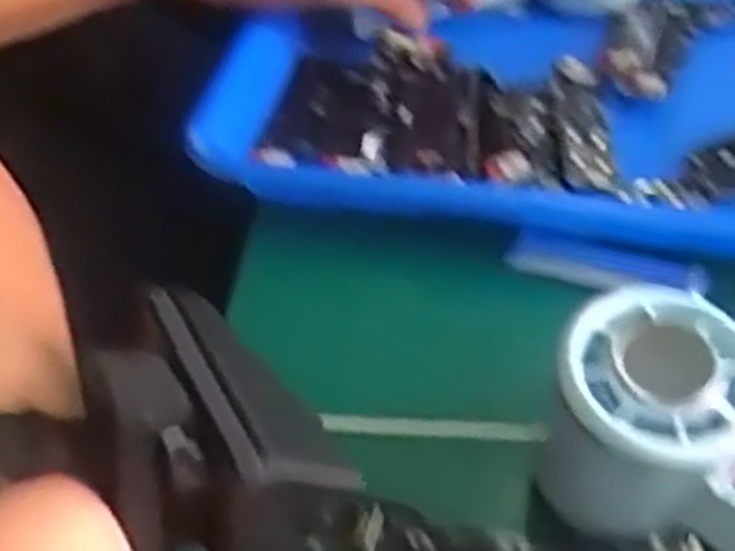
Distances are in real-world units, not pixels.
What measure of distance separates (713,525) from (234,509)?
0.15 meters

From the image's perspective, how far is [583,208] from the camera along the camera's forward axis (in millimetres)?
383

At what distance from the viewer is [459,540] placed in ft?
0.98

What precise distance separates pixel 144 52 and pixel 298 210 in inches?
4.50

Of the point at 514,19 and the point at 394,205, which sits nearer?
the point at 394,205

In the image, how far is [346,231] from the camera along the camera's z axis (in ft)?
1.36

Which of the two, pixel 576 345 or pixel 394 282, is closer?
pixel 576 345

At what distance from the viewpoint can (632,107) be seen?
0.47 m

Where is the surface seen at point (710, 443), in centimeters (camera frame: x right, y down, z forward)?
(8.8, 4.3, 26.4)

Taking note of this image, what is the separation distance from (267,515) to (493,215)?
21.8 centimetres

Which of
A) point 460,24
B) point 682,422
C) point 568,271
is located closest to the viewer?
point 682,422

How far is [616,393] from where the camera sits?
276mm

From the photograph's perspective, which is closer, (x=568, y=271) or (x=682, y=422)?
(x=682, y=422)

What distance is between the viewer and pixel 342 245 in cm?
41.4

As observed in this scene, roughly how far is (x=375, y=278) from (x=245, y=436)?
20.0cm

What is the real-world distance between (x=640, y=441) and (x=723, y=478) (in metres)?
0.03

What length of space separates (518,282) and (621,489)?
4.57 inches

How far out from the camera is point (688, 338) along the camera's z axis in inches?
11.15

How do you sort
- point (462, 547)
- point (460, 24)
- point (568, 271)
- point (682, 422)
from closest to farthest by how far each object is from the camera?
point (682, 422) < point (462, 547) < point (568, 271) < point (460, 24)

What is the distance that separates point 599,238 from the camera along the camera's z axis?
15.90 inches

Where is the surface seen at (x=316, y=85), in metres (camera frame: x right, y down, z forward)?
(-0.021, -0.081, 0.473)

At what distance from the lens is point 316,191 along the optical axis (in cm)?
41.1

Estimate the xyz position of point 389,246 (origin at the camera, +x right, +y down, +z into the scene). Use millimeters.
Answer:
(9, -11, 409)
